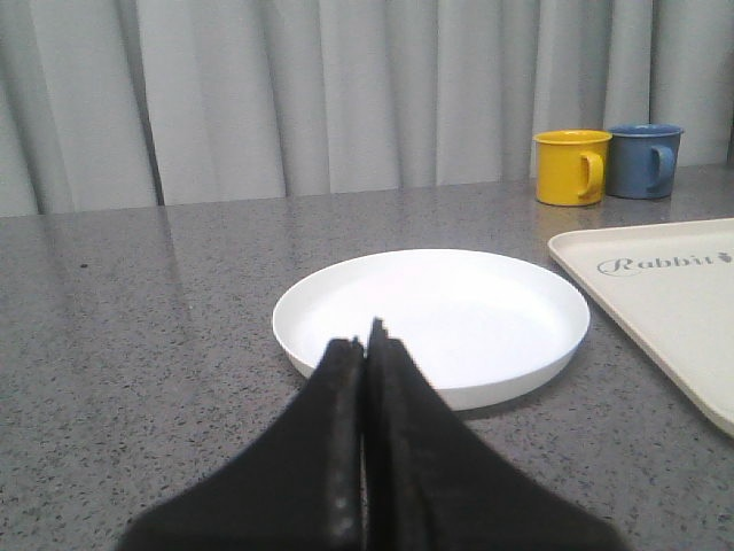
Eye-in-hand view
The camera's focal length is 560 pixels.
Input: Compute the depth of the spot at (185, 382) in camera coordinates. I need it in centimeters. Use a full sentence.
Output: In camera coordinates, the spot at (185, 382) has a depth of 31.2 centimeters.
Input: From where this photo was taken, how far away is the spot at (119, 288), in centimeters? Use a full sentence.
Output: In this image, the depth of the spot at (119, 288) is roughly 45.4 centimeters.
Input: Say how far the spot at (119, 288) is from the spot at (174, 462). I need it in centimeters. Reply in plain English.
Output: Straight-line distance, the spot at (119, 288) to the spot at (174, 462): 24.1 centimeters.
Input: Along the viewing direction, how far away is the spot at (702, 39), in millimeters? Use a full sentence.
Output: The range from the camera to the spot at (702, 39) is 675 millimeters.
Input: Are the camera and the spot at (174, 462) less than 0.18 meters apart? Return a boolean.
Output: false
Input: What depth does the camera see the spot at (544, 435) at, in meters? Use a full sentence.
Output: In camera coordinates, the spot at (544, 435) has a depth of 0.250 meters.
